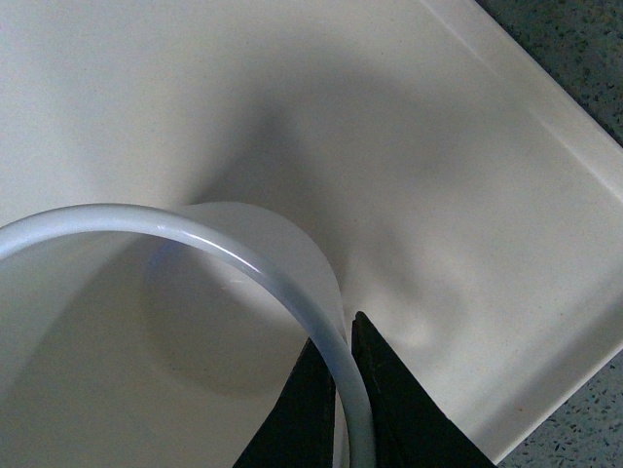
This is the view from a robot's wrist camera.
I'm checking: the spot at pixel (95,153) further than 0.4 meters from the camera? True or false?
False
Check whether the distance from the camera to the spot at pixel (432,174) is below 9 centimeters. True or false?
False
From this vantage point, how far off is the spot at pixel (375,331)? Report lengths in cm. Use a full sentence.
The distance between the lens and the spot at pixel (375,331) is 9.0 centimeters.
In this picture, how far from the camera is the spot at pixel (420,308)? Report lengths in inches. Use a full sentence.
The spot at pixel (420,308) lies at roughly 6.3 inches from the camera.
